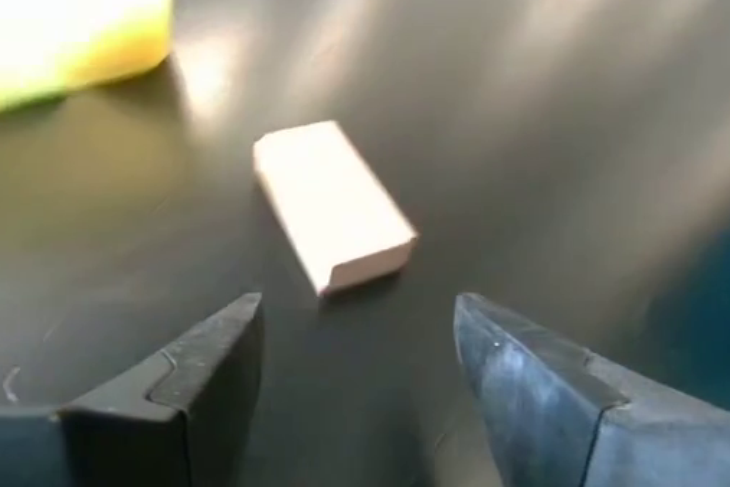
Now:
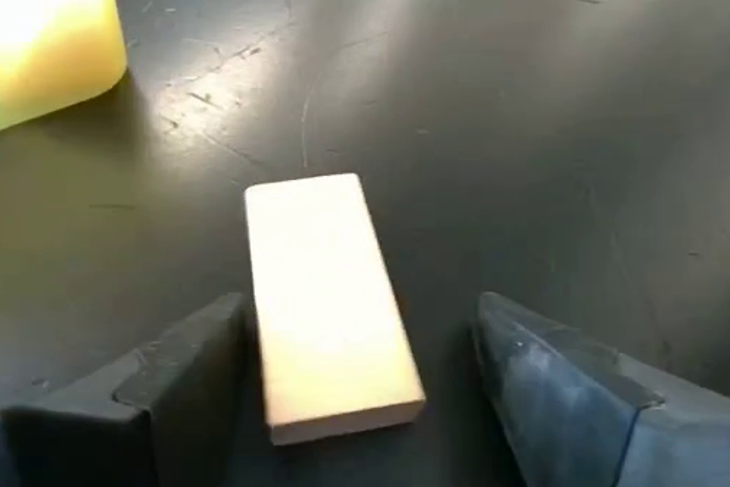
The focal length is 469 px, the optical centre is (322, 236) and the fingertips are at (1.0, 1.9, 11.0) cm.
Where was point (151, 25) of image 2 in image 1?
[182, 15]
